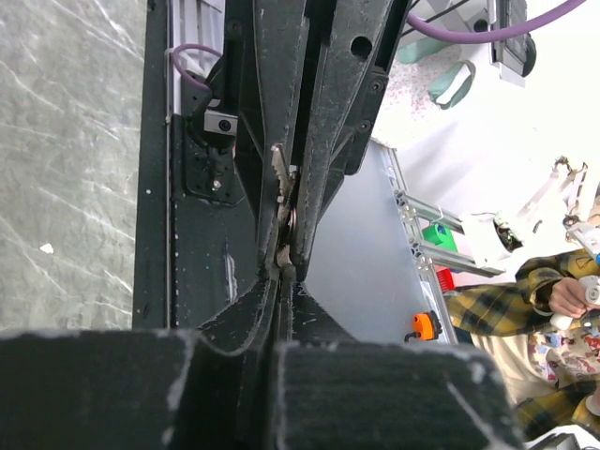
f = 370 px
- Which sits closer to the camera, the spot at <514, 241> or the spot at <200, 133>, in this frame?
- the spot at <200, 133>
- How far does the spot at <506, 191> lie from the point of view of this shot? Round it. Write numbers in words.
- one hundred fifty-four centimetres
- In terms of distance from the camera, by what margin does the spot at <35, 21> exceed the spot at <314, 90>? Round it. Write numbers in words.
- twenty-seven centimetres
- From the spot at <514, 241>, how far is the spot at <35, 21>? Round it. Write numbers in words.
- one hundred one centimetres
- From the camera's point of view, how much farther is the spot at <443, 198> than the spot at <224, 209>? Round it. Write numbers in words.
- one hundred eight centimetres
